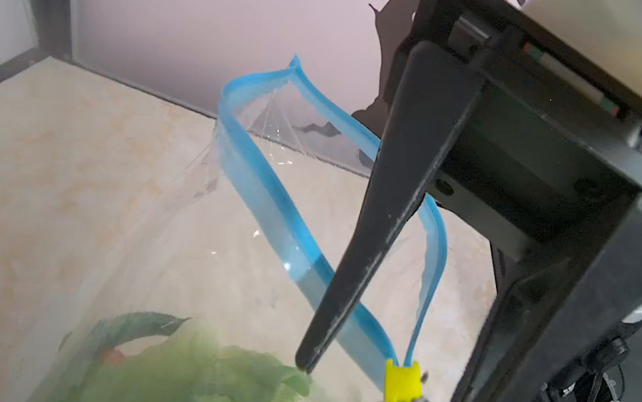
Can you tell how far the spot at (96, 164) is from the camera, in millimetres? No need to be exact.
Approximately 574 mm
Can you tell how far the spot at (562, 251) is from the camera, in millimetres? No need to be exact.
Approximately 117 mm
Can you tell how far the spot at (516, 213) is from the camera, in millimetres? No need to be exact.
Approximately 141 mm
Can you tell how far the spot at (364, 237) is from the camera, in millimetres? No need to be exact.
Approximately 107 mm
